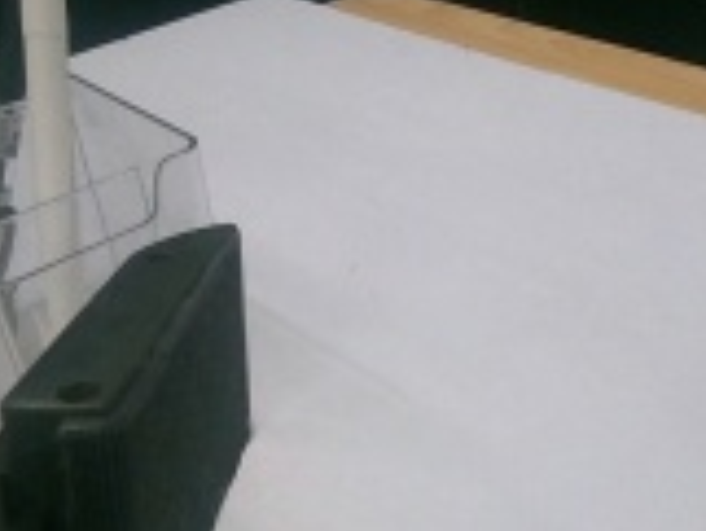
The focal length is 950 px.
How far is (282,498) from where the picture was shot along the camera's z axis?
0.279 meters

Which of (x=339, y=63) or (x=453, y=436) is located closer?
(x=453, y=436)

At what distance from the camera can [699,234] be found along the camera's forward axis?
14.51 inches

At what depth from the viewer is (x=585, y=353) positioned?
316mm

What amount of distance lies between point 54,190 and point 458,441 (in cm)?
14.7

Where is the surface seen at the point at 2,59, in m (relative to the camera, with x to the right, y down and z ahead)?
(-0.106, -0.063, 0.296)

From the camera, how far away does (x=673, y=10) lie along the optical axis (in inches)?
62.33

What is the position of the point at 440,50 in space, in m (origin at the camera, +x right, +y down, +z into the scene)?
(0.054, -0.130, 0.568)

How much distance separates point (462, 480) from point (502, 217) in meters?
0.149

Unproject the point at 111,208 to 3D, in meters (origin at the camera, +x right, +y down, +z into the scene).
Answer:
(-0.066, -0.016, 0.267)

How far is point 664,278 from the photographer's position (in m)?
0.347

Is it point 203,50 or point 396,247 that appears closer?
point 396,247

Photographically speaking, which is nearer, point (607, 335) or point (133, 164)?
point (133, 164)

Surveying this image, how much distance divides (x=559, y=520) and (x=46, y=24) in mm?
207

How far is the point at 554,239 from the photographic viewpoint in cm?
37.7

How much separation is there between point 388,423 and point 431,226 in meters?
0.119

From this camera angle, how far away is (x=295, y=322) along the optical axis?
350 mm

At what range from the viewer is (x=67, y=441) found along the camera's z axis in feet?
0.220

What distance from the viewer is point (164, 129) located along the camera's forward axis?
0.854 feet

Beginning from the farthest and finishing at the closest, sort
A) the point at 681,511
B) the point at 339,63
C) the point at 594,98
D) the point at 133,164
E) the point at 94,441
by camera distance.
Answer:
the point at 339,63 → the point at 594,98 → the point at 133,164 → the point at 681,511 → the point at 94,441

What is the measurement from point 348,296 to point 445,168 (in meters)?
0.105

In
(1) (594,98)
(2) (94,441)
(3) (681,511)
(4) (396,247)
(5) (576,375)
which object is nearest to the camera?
(2) (94,441)

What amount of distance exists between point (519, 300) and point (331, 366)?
0.243 feet
